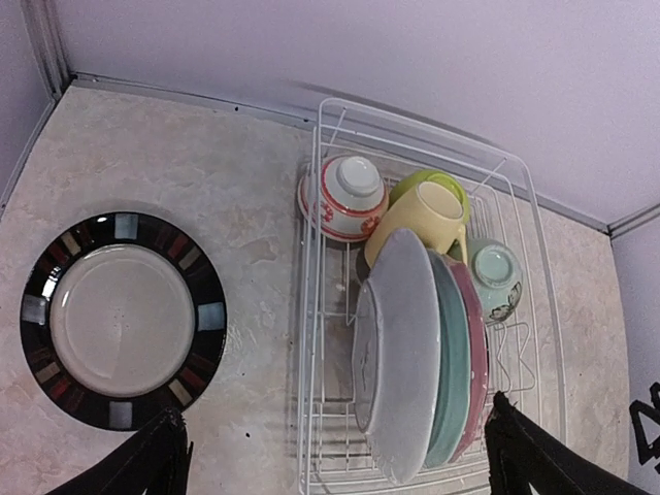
If the camera were level and pointing due south, would the teal plate seen at (454, 351) be toward the west or east?
west
Which way should the wrist camera pan, right or left, to push the teal plate seen at (454, 351) out of the image soonest?
left
After a pan to centre the dark pink plate seen at (476, 356) that stops halfway, on which side of centre does the dark pink plate seen at (476, 356) remain, left or right?
right
If the dark pink plate seen at (476, 356) swapped spots with whatever lies at the centre of the frame, would the centre item head right or left?
right
